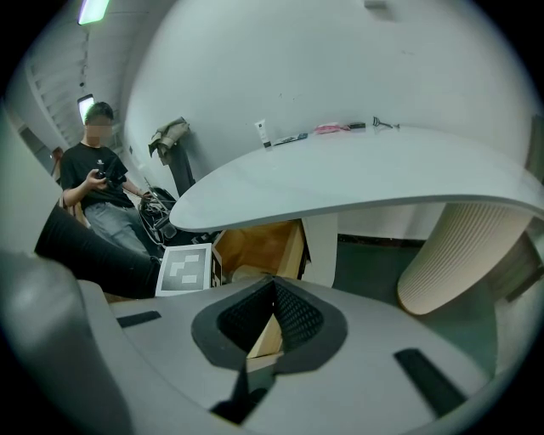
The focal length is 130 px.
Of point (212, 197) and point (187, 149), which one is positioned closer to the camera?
point (212, 197)

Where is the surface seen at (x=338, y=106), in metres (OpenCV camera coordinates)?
(0.264, -0.439, 0.392)

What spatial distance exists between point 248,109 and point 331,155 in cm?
60.2

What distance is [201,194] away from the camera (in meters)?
0.28

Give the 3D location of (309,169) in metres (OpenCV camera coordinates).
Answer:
(0.056, -0.071, 0.187)

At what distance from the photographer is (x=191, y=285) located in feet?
0.36

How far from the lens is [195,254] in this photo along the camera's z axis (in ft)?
0.45

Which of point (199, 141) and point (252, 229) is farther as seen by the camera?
point (199, 141)

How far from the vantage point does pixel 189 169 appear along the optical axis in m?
0.78

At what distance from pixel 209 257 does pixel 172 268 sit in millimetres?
46

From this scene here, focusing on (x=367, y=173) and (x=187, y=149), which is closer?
(x=367, y=173)

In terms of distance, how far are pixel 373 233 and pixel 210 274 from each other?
0.91 meters

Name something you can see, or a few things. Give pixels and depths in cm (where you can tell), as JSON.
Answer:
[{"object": "drawer", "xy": [264, 242], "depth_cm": 40.5}, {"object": "seated person", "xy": [93, 178]}]

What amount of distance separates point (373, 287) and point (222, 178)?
941 mm

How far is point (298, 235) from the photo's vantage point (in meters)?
0.27

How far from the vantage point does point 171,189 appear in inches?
62.41

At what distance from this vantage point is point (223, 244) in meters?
0.35

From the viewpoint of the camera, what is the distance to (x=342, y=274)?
0.72m
